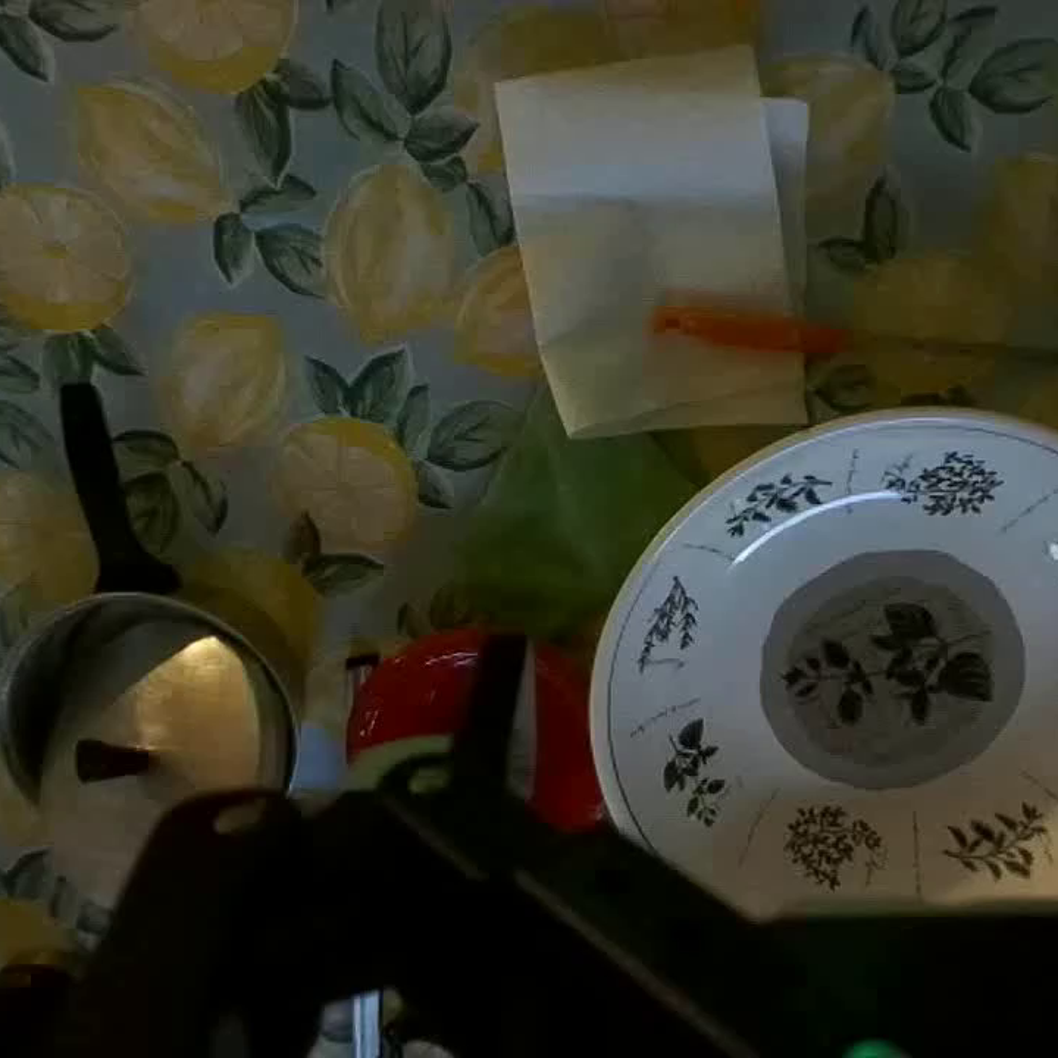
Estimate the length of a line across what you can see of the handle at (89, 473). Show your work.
Physical size ≈ 10.3 cm
Endpoints: (60, 406), (140, 590)
Apparent size = √((140 − 60)² + (590 − 406)²) = 201 px
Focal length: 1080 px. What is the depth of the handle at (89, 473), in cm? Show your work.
Distance = focal length × physical size ÷ apparent size = 1080 × 10.3 ÷ 201 = 55.3 cm
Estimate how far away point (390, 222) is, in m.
0.547
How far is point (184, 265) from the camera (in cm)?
55.5
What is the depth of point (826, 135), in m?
0.533
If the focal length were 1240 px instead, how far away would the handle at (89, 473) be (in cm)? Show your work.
Distance = focal length × physical size ÷ apparent size = 1240 × 10.3 ÷ 201 = 63.5 cm
